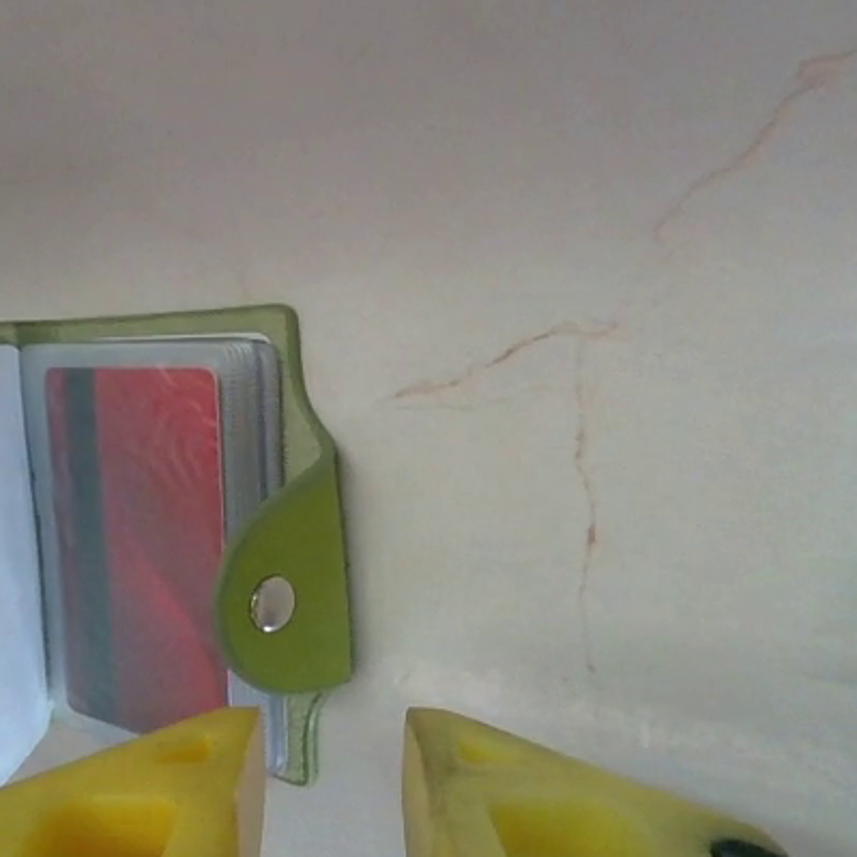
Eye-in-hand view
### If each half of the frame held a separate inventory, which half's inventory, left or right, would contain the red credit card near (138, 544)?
left

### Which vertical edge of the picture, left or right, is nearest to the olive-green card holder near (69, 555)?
left

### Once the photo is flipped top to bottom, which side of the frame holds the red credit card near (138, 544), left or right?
left

